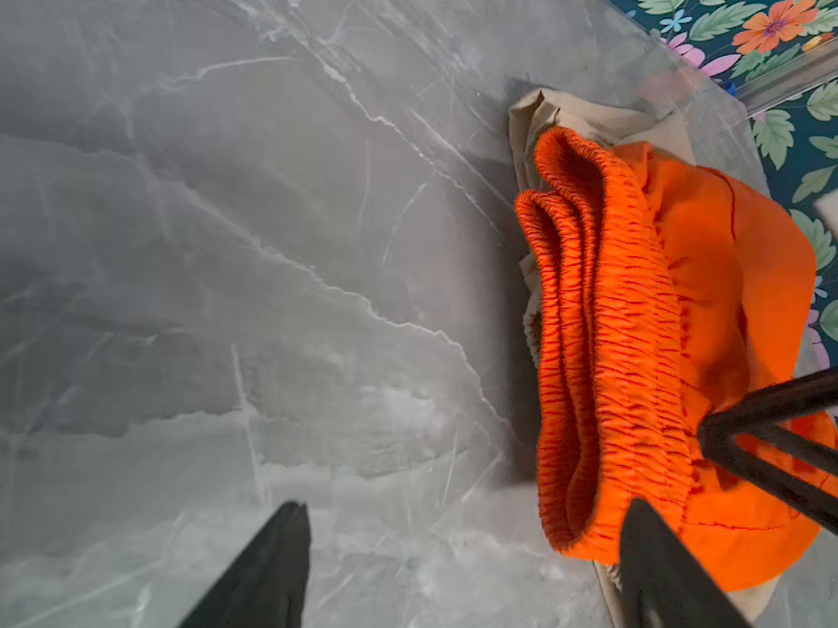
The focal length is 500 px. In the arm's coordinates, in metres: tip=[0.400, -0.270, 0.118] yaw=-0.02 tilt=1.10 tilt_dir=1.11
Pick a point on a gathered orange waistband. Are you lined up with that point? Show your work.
Gathered orange waistband: pixel (676, 261)
Where the gripper would land, going straight down: (257, 527)
Gap right in the image: about 0.155 m
Gap up in the image: about 0.106 m
Image right, in the arm's axes = (cos(yaw), sin(yaw)) = (cos(-0.02), sin(-0.02)) = (1.000, -0.020)
Image up, in the arm's axes = (-sin(yaw), cos(yaw)) = (0.020, 1.000)
Move = gap right * image right + gap up * image up = 0.155 * (1.000, -0.020) + 0.106 * (0.020, 1.000) = (0.157, 0.103) m
Goal = tip + move = (0.400, -0.270) + (0.157, 0.103) = (0.557, -0.167) m
Distance to move = sqrt(0.157^2 + 0.103^2) = 0.188 m
Lined up (within 0.02 m)? 0.188 >= 0.02, so no
